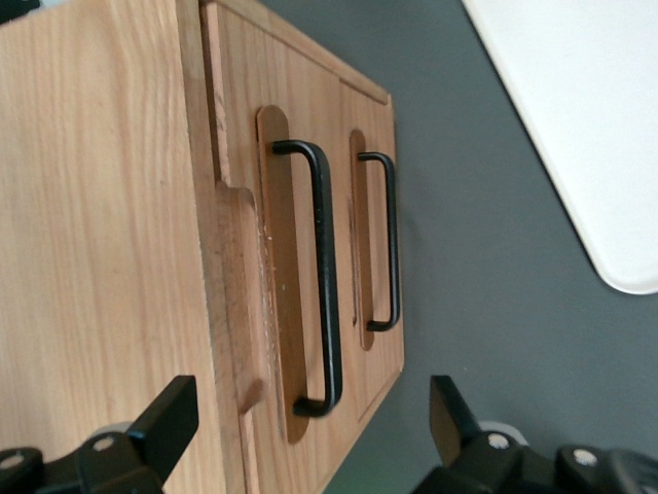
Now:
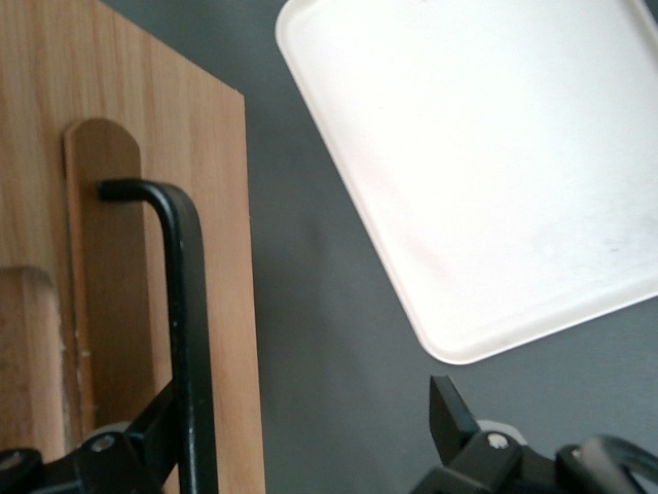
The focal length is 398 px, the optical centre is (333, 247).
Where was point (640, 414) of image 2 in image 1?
out of view
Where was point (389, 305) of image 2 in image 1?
[565, 242]
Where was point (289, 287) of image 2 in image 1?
[463, 228]
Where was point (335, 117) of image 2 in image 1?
[518, 67]
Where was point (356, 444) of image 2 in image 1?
[523, 367]
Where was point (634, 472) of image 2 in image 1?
on the gripper
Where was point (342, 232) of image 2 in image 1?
[520, 175]
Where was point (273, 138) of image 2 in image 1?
[452, 90]
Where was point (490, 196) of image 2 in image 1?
out of view
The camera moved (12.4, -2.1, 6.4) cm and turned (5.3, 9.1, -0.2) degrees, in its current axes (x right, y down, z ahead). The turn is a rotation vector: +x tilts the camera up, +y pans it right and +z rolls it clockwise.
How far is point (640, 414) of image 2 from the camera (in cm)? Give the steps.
In image 1: out of view, so can't triangulate
Depth by eye ≈ 33.3 cm
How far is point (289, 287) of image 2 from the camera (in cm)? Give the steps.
In image 1: (463, 228)
Lens distortion: small
Without the rotation = (463, 228) rotated by (-5.3, -9.1, 0.2) degrees = (396, 265)
Parallax in x = 396 - 289 = 107 px
Pixels from centre = 396 - 333 = 63 px
Depth = (focal length * move right - pixels from centre * move ahead) / parallax = (398 * 12.4 - 63 * 6.4) / 107 = (4935.2 - 403.2) / 107 = 4532 / 107 = 42.4 cm
